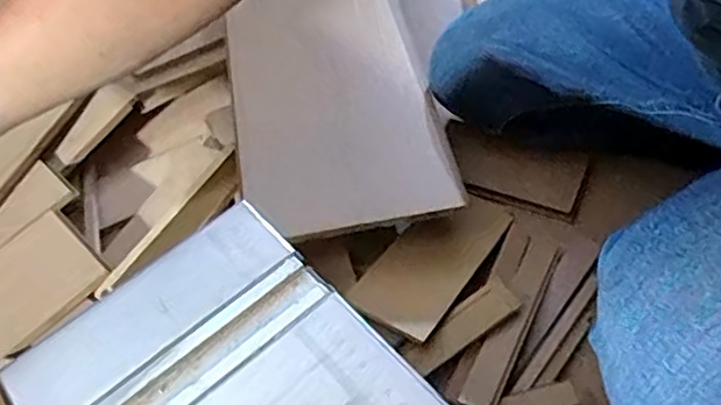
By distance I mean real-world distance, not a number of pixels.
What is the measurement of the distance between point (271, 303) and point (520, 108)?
43.4cm

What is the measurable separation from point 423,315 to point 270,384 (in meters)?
0.277

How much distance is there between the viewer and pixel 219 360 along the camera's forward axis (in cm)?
36.2

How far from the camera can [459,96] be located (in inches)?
28.10

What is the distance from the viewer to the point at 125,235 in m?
0.735

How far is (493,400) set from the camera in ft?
1.847

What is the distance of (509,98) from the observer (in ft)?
2.332

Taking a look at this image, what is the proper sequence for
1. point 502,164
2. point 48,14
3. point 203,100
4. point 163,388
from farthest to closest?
point 203,100 → point 502,164 → point 48,14 → point 163,388

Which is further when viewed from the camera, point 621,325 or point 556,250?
point 556,250

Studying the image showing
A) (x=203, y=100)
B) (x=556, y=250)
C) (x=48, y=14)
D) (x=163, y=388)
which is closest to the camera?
(x=163, y=388)

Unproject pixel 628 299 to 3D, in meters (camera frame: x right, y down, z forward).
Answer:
(0.103, 0.038, 0.259)

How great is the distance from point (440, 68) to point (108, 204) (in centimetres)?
43.5

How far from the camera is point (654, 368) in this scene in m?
0.253

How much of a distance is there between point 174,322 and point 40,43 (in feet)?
0.686

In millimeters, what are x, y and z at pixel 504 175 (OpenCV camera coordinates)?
(164, -31, 766)

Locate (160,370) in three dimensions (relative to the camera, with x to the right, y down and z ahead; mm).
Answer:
(-106, 89, 361)

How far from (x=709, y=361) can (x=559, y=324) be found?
1.339ft

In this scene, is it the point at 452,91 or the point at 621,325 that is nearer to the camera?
the point at 621,325

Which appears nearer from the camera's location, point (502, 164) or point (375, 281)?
point (375, 281)

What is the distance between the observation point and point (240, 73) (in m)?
0.769

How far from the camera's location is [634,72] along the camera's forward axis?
597 mm

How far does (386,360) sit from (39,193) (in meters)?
0.577

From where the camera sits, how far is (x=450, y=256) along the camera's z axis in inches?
26.15
